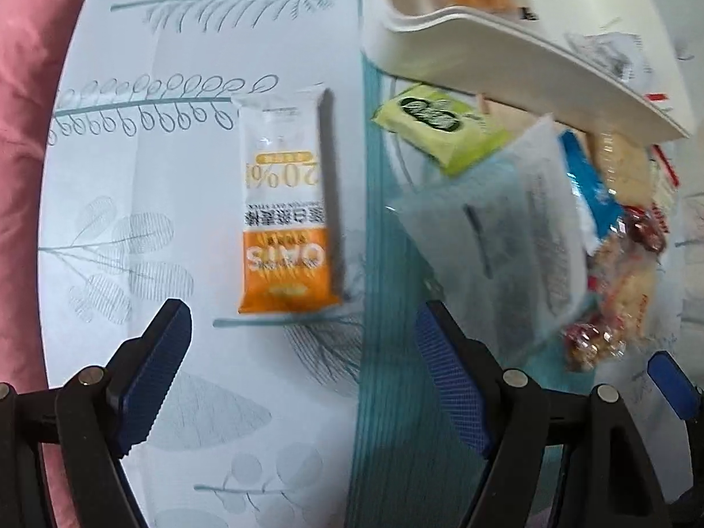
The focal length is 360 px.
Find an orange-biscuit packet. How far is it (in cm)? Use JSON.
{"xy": [287, 265], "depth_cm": 17.8}
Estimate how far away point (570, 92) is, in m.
0.172
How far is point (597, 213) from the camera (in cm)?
17.9
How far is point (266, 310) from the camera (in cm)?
18.3
